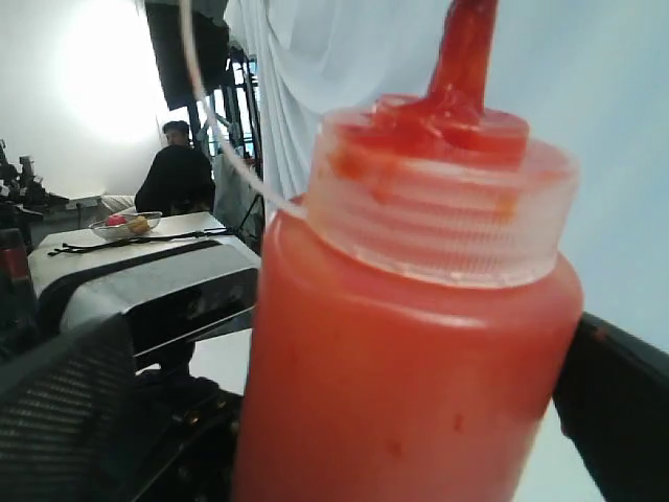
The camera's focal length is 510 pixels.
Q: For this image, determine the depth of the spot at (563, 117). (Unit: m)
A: Looks like 0.649m.
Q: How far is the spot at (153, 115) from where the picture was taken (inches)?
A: Somewhere near 108.8in.
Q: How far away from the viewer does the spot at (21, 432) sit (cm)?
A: Close to 8.2cm.
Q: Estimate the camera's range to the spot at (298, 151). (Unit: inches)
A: Around 52.5in.
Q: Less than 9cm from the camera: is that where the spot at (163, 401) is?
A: No.
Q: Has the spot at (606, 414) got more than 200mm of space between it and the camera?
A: No.
